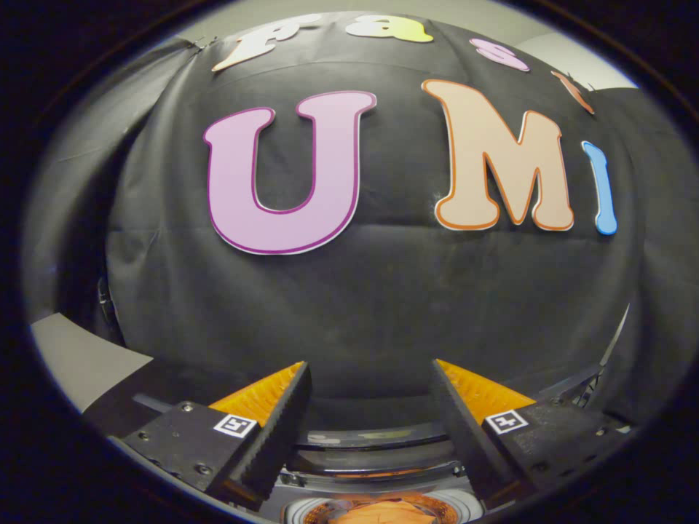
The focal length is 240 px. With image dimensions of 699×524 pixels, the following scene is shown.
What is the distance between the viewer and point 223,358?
1.249ft

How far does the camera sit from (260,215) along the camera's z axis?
0.332 m

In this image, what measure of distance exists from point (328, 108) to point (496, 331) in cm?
50.8

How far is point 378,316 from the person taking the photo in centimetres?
34.6

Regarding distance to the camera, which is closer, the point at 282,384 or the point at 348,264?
the point at 282,384

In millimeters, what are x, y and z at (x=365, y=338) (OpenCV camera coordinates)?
(23, 137, 353)

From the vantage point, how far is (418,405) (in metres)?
0.362

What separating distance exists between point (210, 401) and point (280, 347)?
1.055ft

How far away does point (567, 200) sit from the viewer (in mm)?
298

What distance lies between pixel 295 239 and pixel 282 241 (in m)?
0.022

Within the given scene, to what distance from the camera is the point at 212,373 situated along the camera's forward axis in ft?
1.281

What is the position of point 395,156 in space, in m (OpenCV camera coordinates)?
(0.062, -0.176, 0.309)

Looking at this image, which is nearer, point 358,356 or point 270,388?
point 270,388

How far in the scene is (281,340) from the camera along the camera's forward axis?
14.28 inches

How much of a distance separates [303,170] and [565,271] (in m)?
0.515

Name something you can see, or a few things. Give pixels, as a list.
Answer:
- washing machine (370, 455)

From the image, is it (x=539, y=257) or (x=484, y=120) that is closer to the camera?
(x=484, y=120)

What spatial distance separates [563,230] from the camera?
30.8cm
